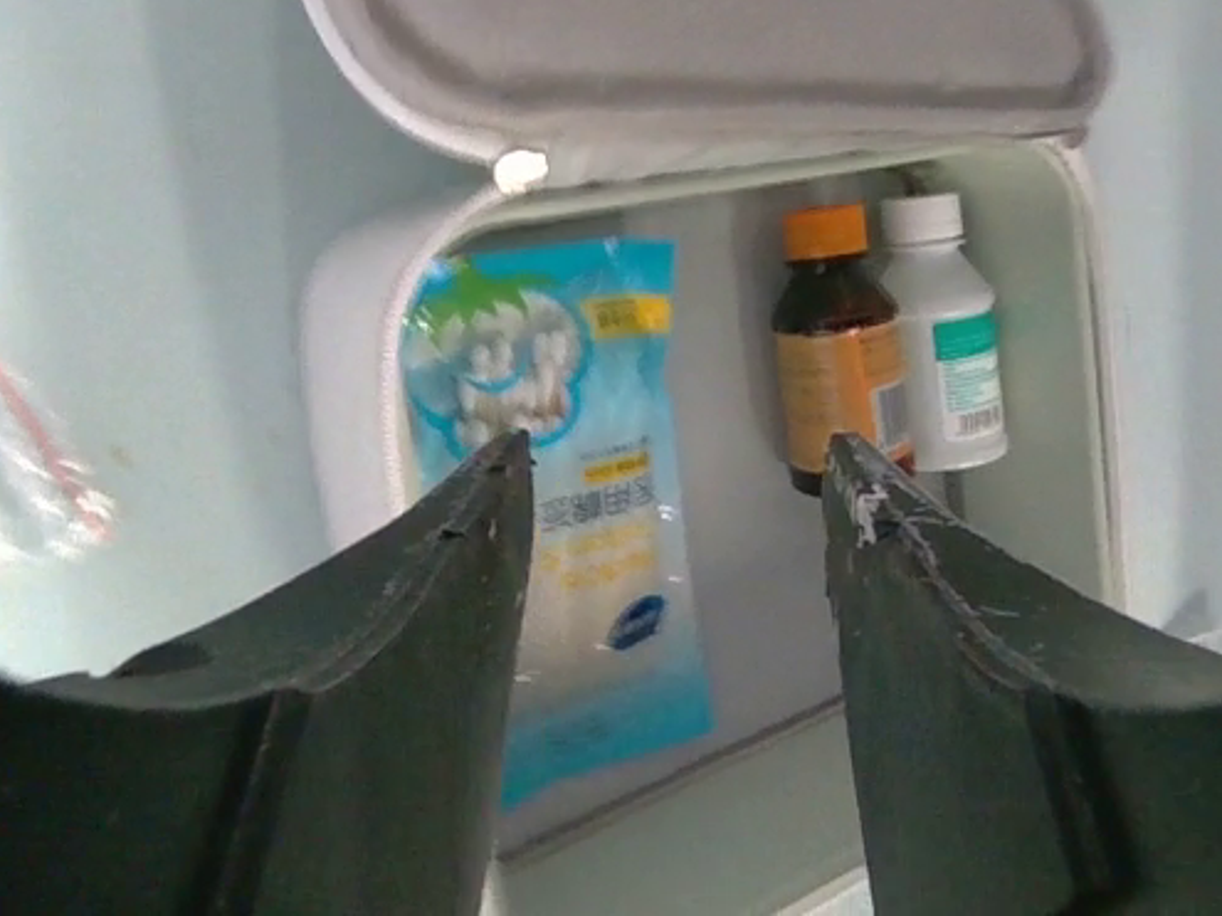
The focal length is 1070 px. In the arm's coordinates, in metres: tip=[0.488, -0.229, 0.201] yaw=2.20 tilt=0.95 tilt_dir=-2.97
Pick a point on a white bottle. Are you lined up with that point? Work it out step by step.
White bottle: at (944, 297)
Spot straight below the gripper: (336, 364)
Error right in the picture ≈ 0.200 m
Error up in the picture ≈ 0.016 m
Picture right, in the arm's axes = (cos(yaw), sin(yaw)) = (cos(2.20), sin(2.20)) = (-0.589, 0.808)
Picture up, in the arm's axes = (-sin(yaw), cos(yaw)) = (-0.808, -0.589)
Move = error right · picture right + error up · picture up = 0.200 · (-0.589, 0.808) + 0.016 · (-0.808, -0.589) = (-0.131, 0.152) m
New position = tip + move = (0.488, -0.229) + (-0.131, 0.152) = (0.357, -0.077) m
Distance to move = √((-0.131)² + 0.152²) = 0.201 m
Lined up (within 0.02 m)? 0.201 ≥ 0.02, so no
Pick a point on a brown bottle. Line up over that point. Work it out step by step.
Brown bottle: at (835, 312)
Spot straight below the gripper: (336, 364)
Error right in the picture ≈ 0.153 m
Error up in the picture ≈ 0.012 m
Picture right, in the arm's axes = (cos(yaw), sin(yaw)) = (cos(2.20), sin(2.20)) = (-0.589, 0.808)
Picture up, in the arm's axes = (-sin(yaw), cos(yaw)) = (-0.808, -0.589)
Move = error right · picture right + error up · picture up = 0.153 · (-0.589, 0.808) + 0.012 · (-0.808, -0.589) = (-0.100, 0.117) m
New position = tip + move = (0.488, -0.229) + (-0.100, 0.117) = (0.388, -0.112) m
Distance to move = √((-0.100)² + 0.117²) = 0.154 m
Lined up before the move (within 0.02 m)? 0.154 ≥ 0.02, so no
